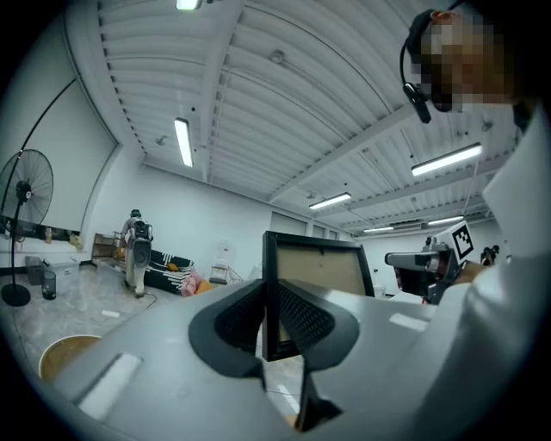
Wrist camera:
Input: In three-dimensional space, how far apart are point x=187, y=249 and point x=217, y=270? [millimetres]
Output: 964 mm.
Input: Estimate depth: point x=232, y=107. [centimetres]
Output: 138.7 cm.
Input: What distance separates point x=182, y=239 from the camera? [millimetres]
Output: 2899 mm.
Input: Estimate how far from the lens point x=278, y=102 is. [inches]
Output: 49.9 in.
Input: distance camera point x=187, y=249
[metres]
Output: 2.907 m.
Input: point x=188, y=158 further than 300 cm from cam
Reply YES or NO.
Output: NO.
